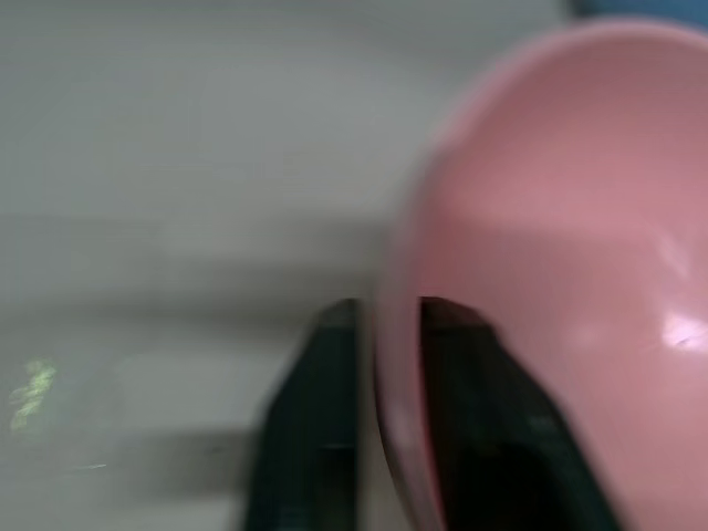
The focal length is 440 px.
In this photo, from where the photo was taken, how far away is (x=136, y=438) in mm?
111

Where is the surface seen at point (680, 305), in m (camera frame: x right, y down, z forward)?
(0.102, 0.013, 0.132)

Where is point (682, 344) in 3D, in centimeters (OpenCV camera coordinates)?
(10.2, 2.4, 13.2)

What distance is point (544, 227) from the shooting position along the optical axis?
4.54 inches

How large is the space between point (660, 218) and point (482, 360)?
9.6 centimetres

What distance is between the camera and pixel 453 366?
0.226ft

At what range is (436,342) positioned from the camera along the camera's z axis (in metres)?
0.074

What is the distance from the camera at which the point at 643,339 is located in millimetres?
132

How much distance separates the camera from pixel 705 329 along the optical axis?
0.131 meters

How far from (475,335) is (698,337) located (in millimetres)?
104

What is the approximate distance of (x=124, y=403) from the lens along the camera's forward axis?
4.49 inches

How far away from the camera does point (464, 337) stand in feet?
0.238

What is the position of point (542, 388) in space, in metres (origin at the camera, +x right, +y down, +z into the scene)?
(0.031, 0.020, 0.069)

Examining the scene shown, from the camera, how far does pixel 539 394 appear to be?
6.6 centimetres
